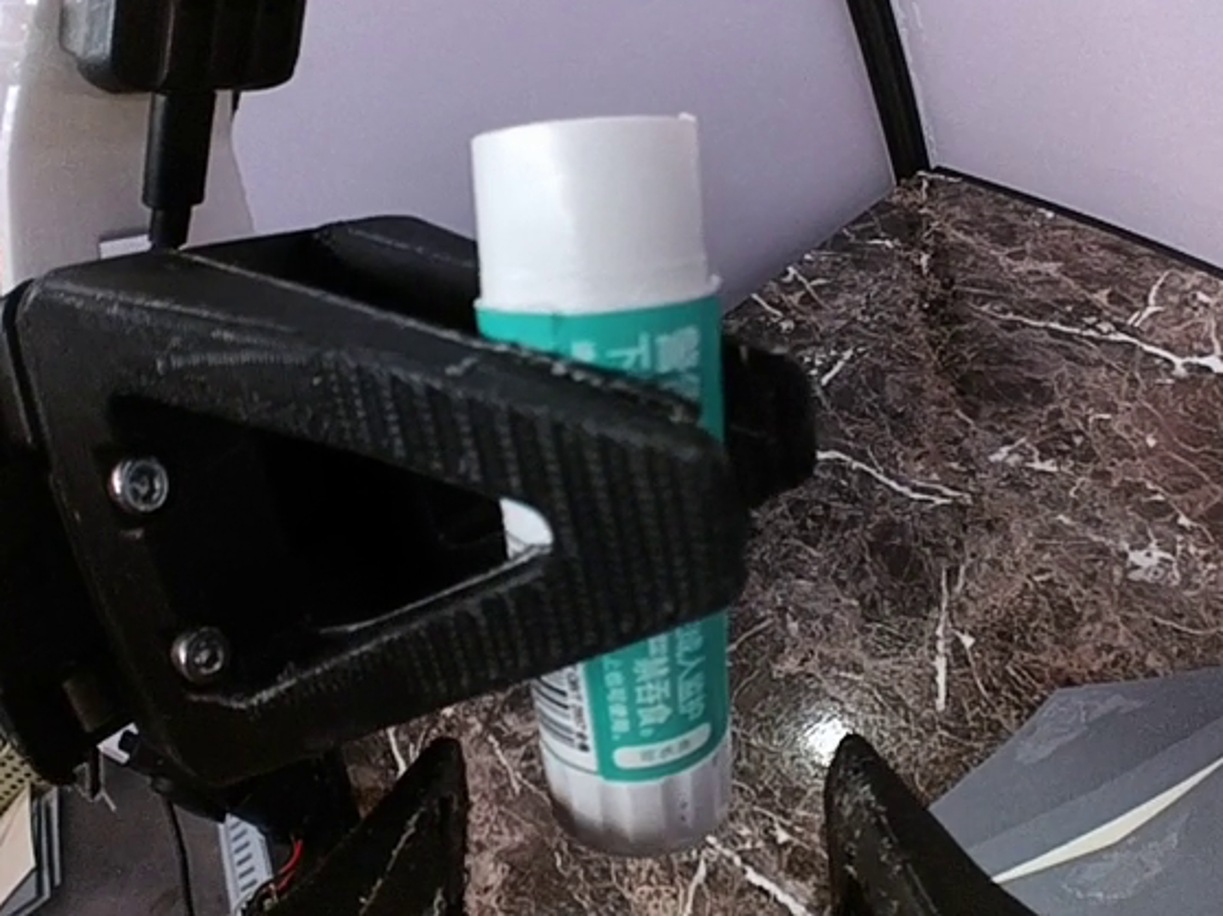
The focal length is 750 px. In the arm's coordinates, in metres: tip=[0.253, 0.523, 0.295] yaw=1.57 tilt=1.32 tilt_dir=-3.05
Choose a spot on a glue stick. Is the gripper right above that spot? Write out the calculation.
Glue stick: at (601, 226)
Going straight down, the gripper lands at: (646, 772)
Offset right in the picture ≈ 0.021 m (measured in the arm's xy plane; from this camera angle, the point appears left of the landing spot)
Offset up in the picture ≈ 0.020 m
Picture right, in the arm's axes = (cos(yaw), sin(yaw)) = (cos(1.57), sin(1.57)) = (0.001, 1.000)
Picture up, in the arm's axes = (-sin(yaw), cos(yaw)) = (-1.000, 0.001)
Move = offset right × picture right + offset up × picture up = 0.021 × (0.001, 1.000) + 0.020 × (-1.000, 0.001) = (-0.020, 0.021) m
Target = tip + move = (0.253, 0.523) + (-0.020, 0.021) = (0.233, 0.544) m
Length of the move = √((-0.020)² + 0.021²) = 0.029 m
Lined up (within 0.02 m)? 0.029 ≥ 0.02, so no
